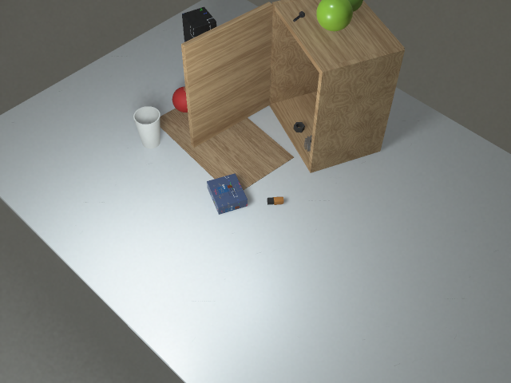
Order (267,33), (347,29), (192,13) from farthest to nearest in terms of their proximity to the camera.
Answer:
(192,13)
(267,33)
(347,29)

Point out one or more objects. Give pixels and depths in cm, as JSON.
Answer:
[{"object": "box", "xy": [227, 193], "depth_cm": 153.3}]

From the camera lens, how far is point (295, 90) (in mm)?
1749

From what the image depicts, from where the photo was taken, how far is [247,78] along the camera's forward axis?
1624 millimetres

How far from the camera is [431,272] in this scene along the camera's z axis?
143.6cm

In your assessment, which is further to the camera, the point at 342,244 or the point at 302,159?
the point at 302,159

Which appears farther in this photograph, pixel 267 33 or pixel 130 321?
pixel 267 33

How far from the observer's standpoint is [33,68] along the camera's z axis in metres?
3.049

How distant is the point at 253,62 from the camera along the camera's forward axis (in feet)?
5.245

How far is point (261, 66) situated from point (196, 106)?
0.206 m

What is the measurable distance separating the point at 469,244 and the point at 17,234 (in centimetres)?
170.6

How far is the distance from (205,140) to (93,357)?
92.6 cm

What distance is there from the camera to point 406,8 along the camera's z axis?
3382 mm

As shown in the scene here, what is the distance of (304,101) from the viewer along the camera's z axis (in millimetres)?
1759

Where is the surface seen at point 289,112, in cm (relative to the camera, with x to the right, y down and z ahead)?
(9.2, -21.3, 173.1)

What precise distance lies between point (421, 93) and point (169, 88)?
1546mm

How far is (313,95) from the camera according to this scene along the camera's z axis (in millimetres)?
1776

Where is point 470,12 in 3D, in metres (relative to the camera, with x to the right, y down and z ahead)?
(1.134, -0.945, 3.367)
